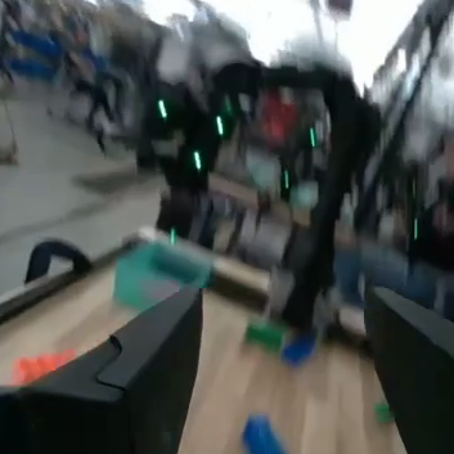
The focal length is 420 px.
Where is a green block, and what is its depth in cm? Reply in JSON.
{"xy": [264, 333], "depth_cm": 71.8}
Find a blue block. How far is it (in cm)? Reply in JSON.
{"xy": [297, 351], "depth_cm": 69.4}
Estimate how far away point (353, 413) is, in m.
0.612
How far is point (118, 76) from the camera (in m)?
5.127
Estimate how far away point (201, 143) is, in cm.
60.9
